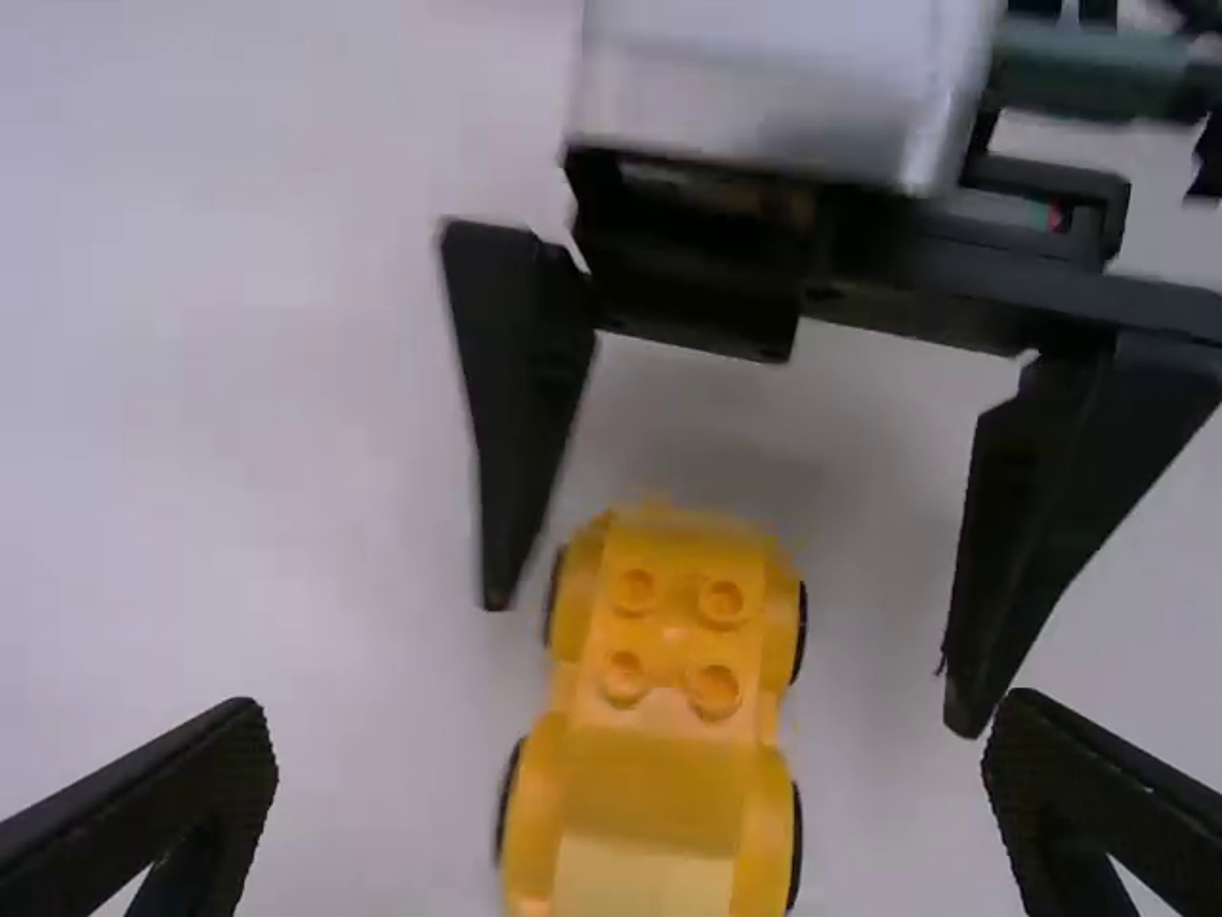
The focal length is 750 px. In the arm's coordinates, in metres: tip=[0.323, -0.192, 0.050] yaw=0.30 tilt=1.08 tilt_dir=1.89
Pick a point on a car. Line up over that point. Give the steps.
Car: pixel (653, 767)
Where the gripper would land: (641, 811)
Error right in the picture: about 0.003 m
Error up in the picture: about 0.006 m
Picture right, in the arm's axes = (cos(yaw), sin(yaw)) = (cos(0.30), sin(0.30)) = (0.955, 0.296)
Picture up, in the arm's axes = (-sin(yaw), cos(yaw)) = (-0.296, 0.955)
Move = error right * picture right + error up * picture up = 0.003 * (0.955, 0.296) + 0.006 * (-0.296, 0.955) = (0.001, 0.007) m
Goal = tip + move = (0.323, -0.192) + (0.001, 0.007) = (0.324, -0.185) m
Distance to move = sqrt(0.001^2 + 0.007^2) = 0.007 m
Lined up before moving (within 0.02 m)? 0.007 < 0.02, so yes
